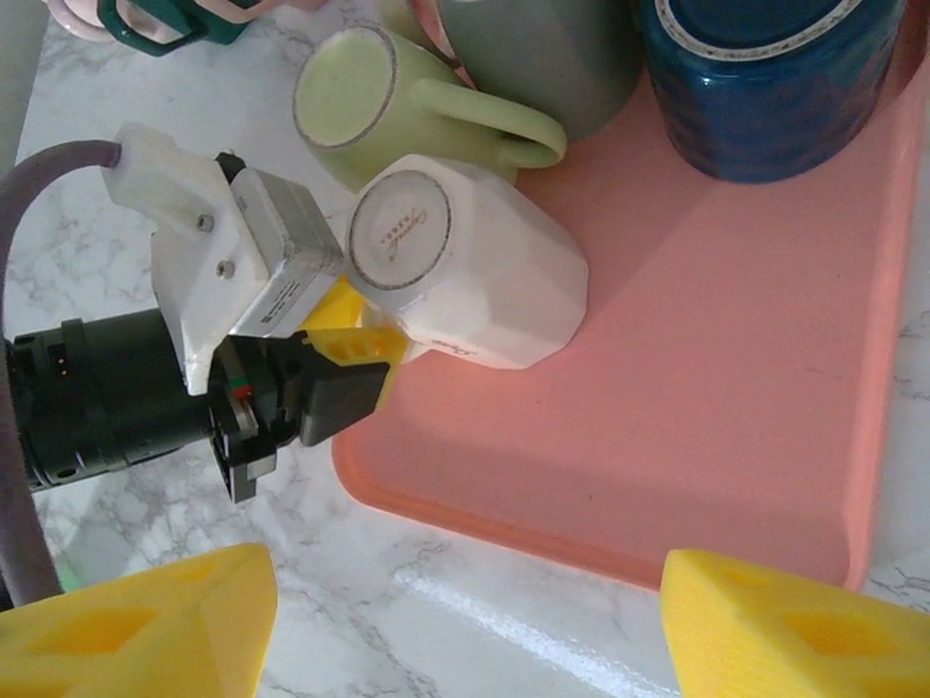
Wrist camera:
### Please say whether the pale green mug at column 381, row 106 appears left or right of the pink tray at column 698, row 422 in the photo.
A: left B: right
A

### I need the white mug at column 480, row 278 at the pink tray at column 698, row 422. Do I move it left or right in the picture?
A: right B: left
A

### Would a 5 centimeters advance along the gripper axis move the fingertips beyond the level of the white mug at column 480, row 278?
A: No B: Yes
A

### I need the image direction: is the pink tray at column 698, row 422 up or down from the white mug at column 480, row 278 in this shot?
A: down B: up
A

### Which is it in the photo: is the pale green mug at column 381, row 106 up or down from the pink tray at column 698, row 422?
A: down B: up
B

